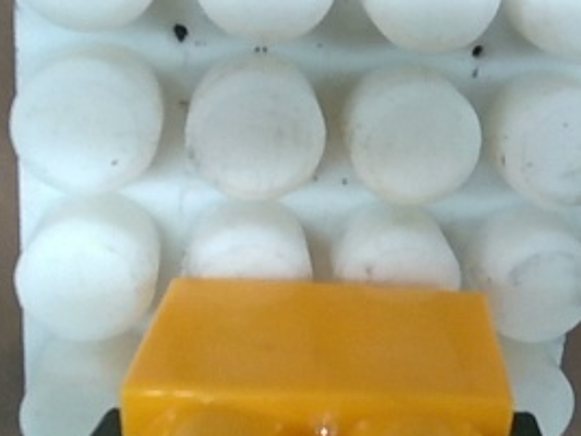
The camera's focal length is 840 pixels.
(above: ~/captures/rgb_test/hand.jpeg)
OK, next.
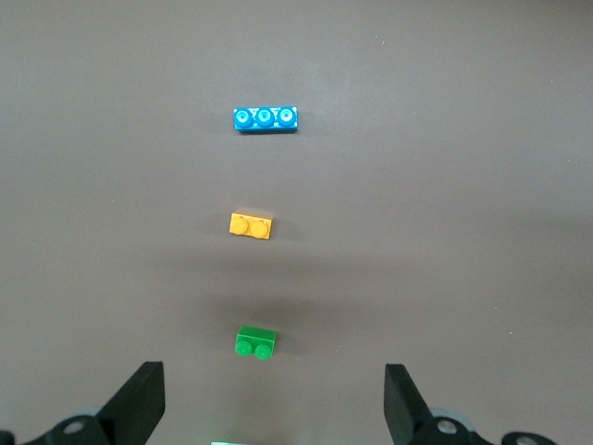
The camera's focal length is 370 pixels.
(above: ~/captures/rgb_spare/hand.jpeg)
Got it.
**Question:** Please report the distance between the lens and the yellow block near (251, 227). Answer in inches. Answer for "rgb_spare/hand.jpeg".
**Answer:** 22.7in

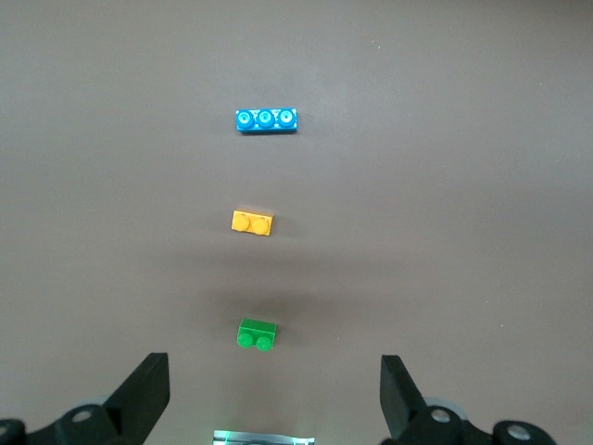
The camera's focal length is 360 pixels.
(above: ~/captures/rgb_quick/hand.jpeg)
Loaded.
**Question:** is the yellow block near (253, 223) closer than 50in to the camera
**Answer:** yep

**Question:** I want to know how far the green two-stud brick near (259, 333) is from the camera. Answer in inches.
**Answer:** 24.2in

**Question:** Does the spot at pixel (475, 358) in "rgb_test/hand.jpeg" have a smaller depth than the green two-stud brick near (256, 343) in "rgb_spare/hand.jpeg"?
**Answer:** yep

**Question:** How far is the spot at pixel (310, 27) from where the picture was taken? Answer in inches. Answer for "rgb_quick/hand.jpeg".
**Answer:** 22.3in

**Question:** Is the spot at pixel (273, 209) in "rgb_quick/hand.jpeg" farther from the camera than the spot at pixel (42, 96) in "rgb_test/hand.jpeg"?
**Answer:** yep

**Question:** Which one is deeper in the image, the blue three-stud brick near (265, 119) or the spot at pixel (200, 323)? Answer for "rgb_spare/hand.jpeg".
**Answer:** the spot at pixel (200, 323)

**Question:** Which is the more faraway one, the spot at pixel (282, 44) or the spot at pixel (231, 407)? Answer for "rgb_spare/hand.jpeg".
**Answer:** the spot at pixel (231, 407)

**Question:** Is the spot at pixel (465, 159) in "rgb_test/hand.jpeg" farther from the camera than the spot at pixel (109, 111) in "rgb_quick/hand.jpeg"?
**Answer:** nope

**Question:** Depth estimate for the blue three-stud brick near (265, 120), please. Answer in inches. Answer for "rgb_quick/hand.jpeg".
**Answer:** 21.6in

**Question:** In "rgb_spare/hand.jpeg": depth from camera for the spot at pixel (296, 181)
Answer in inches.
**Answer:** 24.0in

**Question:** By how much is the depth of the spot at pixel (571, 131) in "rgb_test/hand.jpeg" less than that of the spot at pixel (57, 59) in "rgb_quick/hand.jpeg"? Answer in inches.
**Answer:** 15.8in

